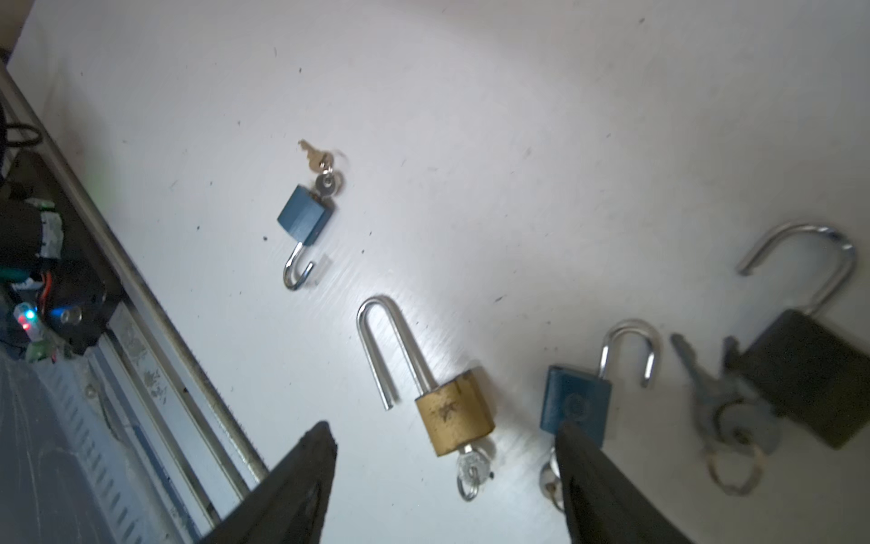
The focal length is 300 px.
How should the jaws travel relative to themselves to get to the shackle at (632, 325)?
Answer: right by 7.9 centimeters, up by 0.9 centimeters, forward by 4.0 centimeters
5.9 centimeters forward along the gripper axis — would that still leave it short of the brass padlock at (454, 410)? Write 1 for yes and 0 for no.
Answer: 0
how far left or right do the fingers have to go to be in line with the brass padlock at (454, 410)
Answer: right by 0.5 centimeters
